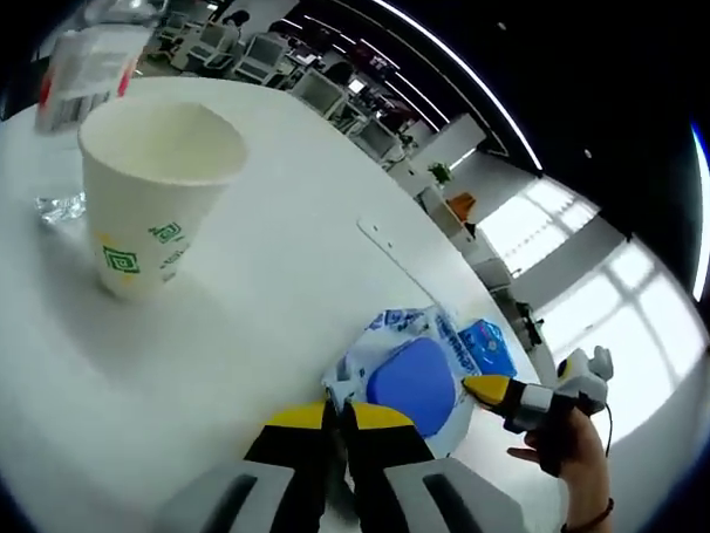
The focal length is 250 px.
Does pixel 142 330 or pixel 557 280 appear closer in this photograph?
pixel 142 330

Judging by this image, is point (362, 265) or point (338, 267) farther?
point (362, 265)

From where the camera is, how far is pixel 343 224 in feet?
1.126

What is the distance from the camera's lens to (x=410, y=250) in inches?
19.38

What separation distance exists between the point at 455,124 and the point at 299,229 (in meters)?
5.973

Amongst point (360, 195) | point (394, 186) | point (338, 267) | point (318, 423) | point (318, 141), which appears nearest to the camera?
point (318, 423)

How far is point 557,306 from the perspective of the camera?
6.808 ft

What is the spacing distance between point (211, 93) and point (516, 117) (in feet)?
15.639

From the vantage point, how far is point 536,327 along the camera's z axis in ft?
6.240

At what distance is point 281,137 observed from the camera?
1.270ft

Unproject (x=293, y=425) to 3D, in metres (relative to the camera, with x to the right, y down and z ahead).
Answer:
(-0.023, 0.059, 0.077)

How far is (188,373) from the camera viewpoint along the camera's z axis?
0.337 feet

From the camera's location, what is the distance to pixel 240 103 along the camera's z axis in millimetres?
369

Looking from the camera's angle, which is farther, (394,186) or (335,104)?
(335,104)

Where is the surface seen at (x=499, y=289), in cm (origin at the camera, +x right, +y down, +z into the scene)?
(162.8, 23.4, 245.2)

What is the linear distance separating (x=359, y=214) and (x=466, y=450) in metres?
0.388

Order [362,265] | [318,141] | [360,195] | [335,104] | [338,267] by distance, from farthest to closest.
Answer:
1. [335,104]
2. [318,141]
3. [360,195]
4. [362,265]
5. [338,267]

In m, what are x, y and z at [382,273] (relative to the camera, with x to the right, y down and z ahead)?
(0.037, 0.009, 0.337)

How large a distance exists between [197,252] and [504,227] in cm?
451.3

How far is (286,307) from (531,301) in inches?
123.20

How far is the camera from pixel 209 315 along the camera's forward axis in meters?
0.133

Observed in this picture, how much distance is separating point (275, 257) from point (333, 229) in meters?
0.119

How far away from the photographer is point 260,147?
0.311 m
